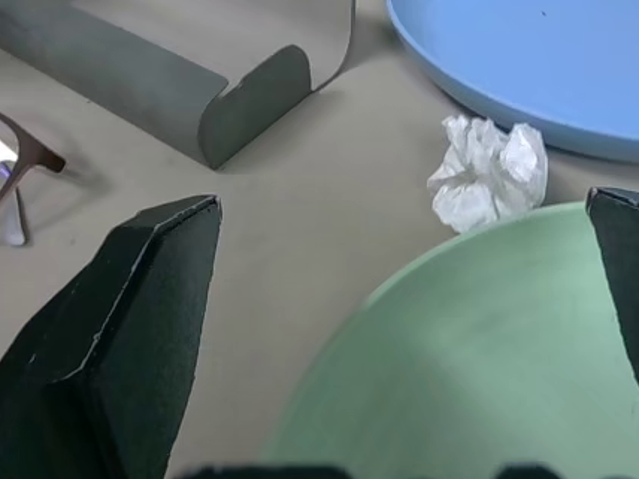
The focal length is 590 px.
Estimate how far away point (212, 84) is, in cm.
19.5
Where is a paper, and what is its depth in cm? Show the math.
Location: (488, 181)
Opposite edges: (436, 171), (546, 185)
Apparent size = sqrt((546 - 436)^2 + (185 - 171)^2) = 111 px
True size ≈ 3.1 cm
Distance = focal length * true size / apparent size = 590 * 3.1 / 111 = 16.5 cm
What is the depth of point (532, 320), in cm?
15.3
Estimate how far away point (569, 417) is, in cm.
13.5
